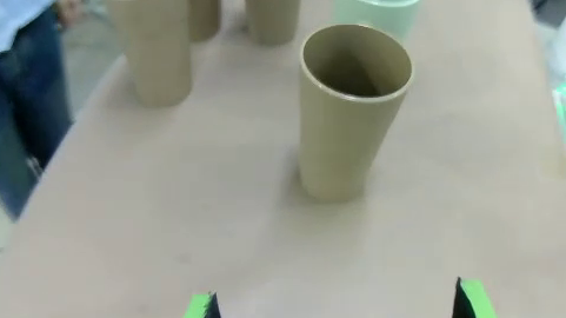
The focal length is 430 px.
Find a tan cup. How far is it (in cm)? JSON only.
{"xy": [357, 71], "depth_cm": 36.6}
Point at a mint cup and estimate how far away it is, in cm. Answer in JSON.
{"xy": [385, 6], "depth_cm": 35.3}
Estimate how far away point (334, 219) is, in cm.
41.6
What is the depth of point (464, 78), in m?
0.545
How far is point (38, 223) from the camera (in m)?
0.391
